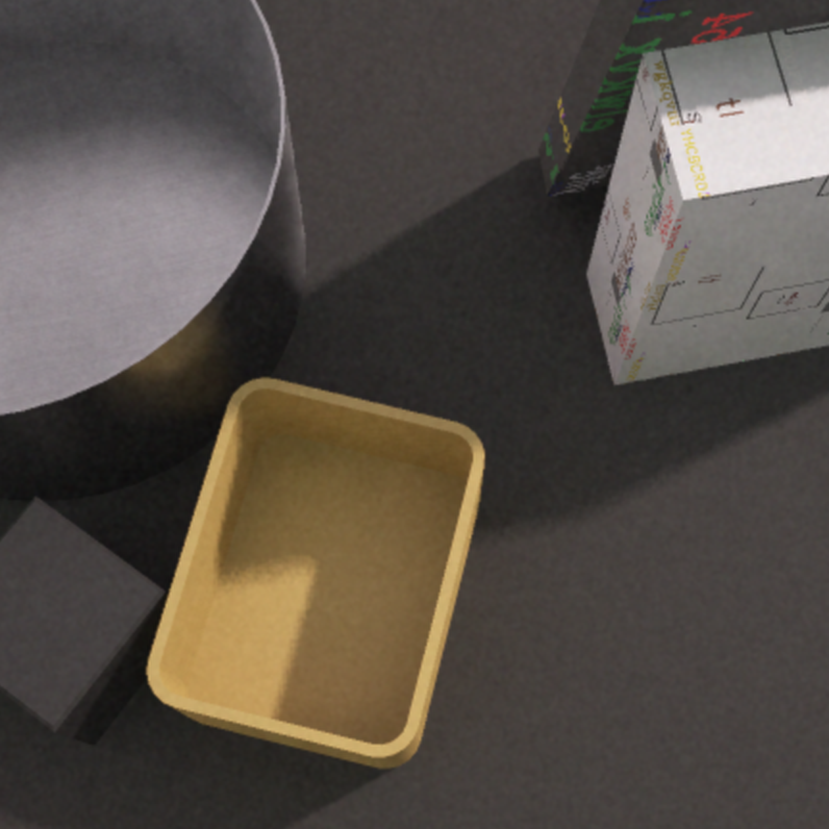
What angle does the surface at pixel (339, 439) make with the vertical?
~1 degree.
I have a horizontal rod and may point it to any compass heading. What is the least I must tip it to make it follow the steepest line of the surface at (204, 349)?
~88 degrees.
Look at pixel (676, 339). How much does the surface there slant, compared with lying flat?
~90 degrees.
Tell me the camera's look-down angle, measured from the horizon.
~72 degrees.
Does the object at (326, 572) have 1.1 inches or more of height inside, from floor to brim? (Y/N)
Y.
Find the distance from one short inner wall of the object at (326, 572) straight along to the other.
~3.1 inches.
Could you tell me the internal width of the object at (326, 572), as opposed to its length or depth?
~2.4 inches.
